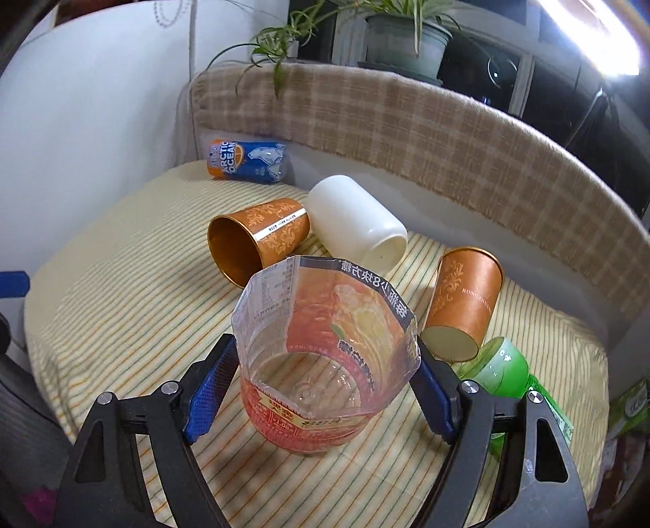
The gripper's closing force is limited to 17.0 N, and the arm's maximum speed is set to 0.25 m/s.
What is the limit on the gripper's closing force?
The gripper's closing force is limited to 17.0 N.
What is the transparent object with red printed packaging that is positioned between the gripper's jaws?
It is an open, empty plastic container with a printed wrapper.
Of the two, the spot @ (x=508, y=374) and pixel (x=390, y=157), which is closest to the camera?
The spot @ (x=508, y=374).
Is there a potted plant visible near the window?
Yes, a potted plant is visible near the window.
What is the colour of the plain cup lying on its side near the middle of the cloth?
The plain cup is white.
How do pixel (x=487, y=336) and pixel (x=327, y=288) compare, which is closer to the camera?
Pixel (x=327, y=288).
Distance from camera to pixel (x=492, y=258) minus distance to pixel (x=361, y=287): what is it? Spell it out.
Sixty-eight millimetres.
